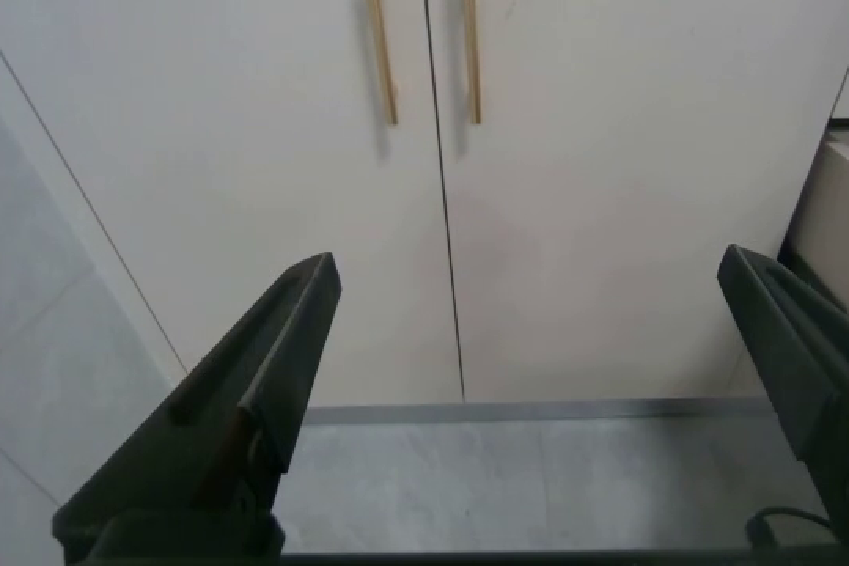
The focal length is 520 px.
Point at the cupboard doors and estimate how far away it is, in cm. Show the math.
Location: (623, 173)
Endpoints: (447, 201), (794, 201)
Span in the image = 794 - 447 = 347 px
Real span ≈ 40.1 cm
Distance = focal length * real span / span in the image = 520 * 40.1 / 347 = 60.1 cm
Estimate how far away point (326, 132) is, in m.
0.531
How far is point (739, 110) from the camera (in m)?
0.528
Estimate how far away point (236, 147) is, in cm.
53.8
